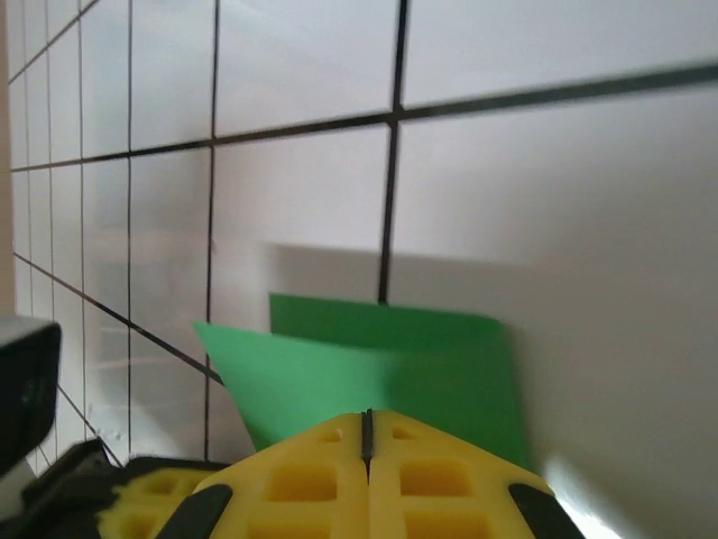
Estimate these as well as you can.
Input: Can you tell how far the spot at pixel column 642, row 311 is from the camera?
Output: 7.9 centimeters
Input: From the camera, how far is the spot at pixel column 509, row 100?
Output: 9.5 centimeters
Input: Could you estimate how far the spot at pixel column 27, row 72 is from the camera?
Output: 44.4 centimeters
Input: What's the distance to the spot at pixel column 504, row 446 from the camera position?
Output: 9.8 centimeters
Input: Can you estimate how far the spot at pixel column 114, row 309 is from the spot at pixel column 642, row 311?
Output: 29.3 centimeters
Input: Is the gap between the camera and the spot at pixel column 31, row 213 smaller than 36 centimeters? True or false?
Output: false
